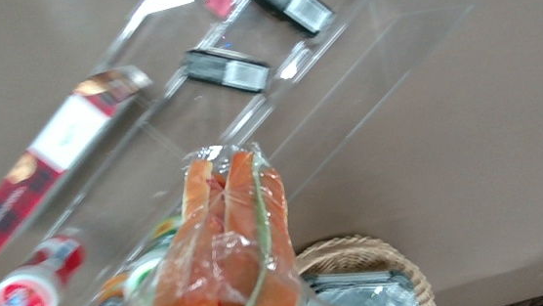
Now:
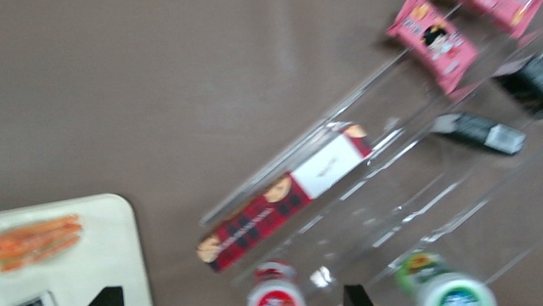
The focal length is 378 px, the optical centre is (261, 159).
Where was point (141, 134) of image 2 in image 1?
out of view
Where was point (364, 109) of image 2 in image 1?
[150, 45]
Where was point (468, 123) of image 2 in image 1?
[197, 62]
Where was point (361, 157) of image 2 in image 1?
[106, 116]
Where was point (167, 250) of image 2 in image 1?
out of view
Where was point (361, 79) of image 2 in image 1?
[136, 10]
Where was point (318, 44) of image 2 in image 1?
out of view
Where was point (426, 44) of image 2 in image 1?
out of view
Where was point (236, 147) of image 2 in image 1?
[15, 112]
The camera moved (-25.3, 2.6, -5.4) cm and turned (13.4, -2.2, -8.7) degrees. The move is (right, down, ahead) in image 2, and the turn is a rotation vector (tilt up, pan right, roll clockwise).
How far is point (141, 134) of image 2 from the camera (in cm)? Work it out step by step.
Match in image 1: out of view, so can't triangulate
Estimated depth ≈ 54.6 cm
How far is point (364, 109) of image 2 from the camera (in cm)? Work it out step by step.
Match in image 1: (150, 45)
Lens distortion: small
Without the rotation = (150, 45) rotated by (-13.4, 2.2, 8.7) degrees = (181, 124)
Parallax in x = 181 − 364 = -183 px
Pixels from centre = 181 − 261 = -80 px
Depth = (focal length × move right − pixels from centre × move ahead) ÷ parallax = (378 × (-25.3) − (-80) × (-5.4)) ÷ (-183) = (-9563.4 − 432) ÷ (-183) = -9995.4 ÷ (-183) = 54.6 cm
